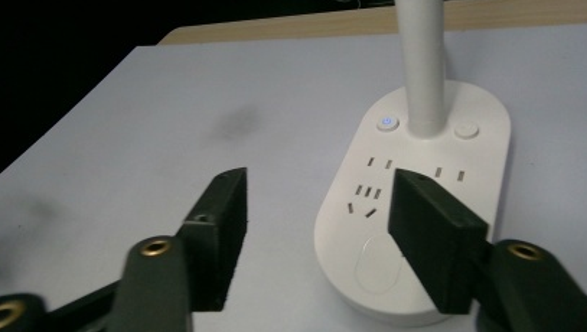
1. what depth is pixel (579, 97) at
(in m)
0.225 meters
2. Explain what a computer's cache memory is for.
It keeps frequently used data close to the processor so that it can be accessed faster.
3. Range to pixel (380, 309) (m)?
0.160 meters
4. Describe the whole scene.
A white device with socket slots, two round buttons and an upright post stands on a pale, slightly smudged surface. Two dark gripper jaws reach in from the bottom of the view, one of them partly covering the device. The area at the upper left is dark.
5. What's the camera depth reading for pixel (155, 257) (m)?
0.062 meters
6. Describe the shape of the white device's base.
An elongated oval with rounded ends
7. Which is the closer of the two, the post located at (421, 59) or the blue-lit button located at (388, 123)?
The post
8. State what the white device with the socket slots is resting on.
A pale tabletop
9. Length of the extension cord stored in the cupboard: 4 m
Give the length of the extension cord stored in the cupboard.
4 m
